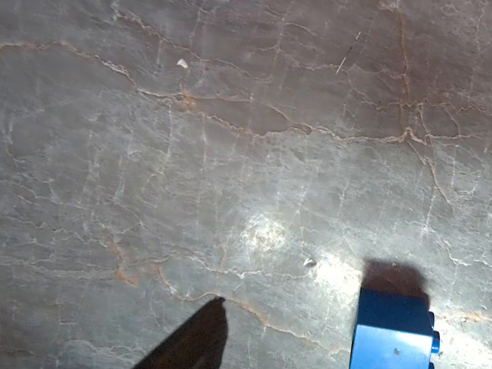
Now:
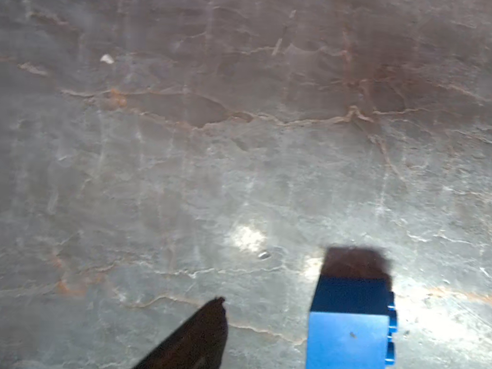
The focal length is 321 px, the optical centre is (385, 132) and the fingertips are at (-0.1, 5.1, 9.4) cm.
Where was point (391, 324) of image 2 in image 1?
[434, 345]
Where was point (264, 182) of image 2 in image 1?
[317, 192]
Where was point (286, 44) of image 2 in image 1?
[349, 64]
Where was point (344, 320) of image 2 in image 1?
[390, 336]
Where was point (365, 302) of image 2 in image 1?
[408, 321]
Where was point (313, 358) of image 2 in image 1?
out of view
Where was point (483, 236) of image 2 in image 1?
out of view
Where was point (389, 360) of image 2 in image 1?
out of view
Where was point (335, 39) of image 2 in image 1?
[397, 62]
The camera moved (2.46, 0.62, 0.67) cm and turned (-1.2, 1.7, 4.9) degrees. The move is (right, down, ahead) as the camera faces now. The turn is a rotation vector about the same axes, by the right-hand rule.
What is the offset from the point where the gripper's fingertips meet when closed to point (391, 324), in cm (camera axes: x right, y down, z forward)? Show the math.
Match in image 1: (434, 345)
Lens distortion: small
Without the rotation = (434, 345) rotated by (1.2, -1.7, -4.9) degrees = (441, 330)
Parallax in x = 441 - 391 = 50 px
Pixels from centre = 441 - 385 = 56 px
Depth = (focal length * move right - pixels from centre * move ahead) / parallax = (321 * 2.46 - 56 * 0.67) / 50 = (789.66 - 37.52) / 50 = 752.14 / 50 = 15.0 cm
Right of the camera ≈ 0.3 cm
Down from the camera ≈ 8.4 cm
Offset = (right, down, depth) - fingertips = (0.3, 8.4, 15.0) - (-0.1, 5.1, 9.4) = (0.4, 3.3, 5.6) cm
Is that point where the fingertips would close? no
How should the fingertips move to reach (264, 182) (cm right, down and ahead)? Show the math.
Match in image 1: (317, 192)
Lens distortion: small
Without the rotation = (317, 192) rotated by (1.2, -1.7, -4.9) degrees = (312, 191)
Parallax in x = 312 - 264 = 48 px
Pixels from centre = 312 - 385 = -73 px
Depth = (focal length * move right - pixels from centre * move ahead) / parallax = (321 * 2.46 - (-73) * 0.67) / 48 = (789.66 - (-48.91)) / 48 = 838.57 / 48 = 17.5 cm
Right of the camera ≈ -6.6 cm
Down from the camera ≈ 2.5 cm
Offset = (right, down, depth) - fingertips = (-6.6, 2.5, 17.5) - (-0.1, 5.1, 9.4) = (-6.5, -2.6, 8.1) cm
Is that point where the fingertips would close? no
